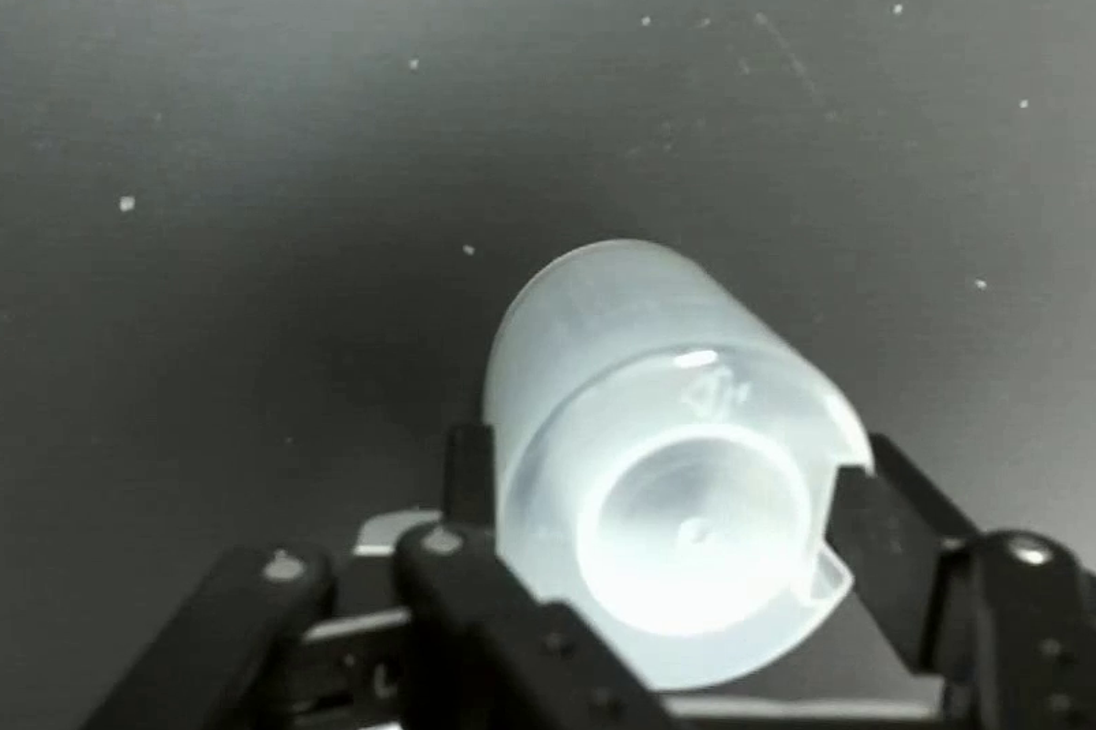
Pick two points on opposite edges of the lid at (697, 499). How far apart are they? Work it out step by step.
Real span ≈ 7.5 cm
Edges: (499, 328), (830, 613)
Span in the image = √((830 − 499)² + (613 − 328)²) = 437 px
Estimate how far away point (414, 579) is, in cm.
11.5
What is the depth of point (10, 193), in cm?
16.9
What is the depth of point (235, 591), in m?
0.109
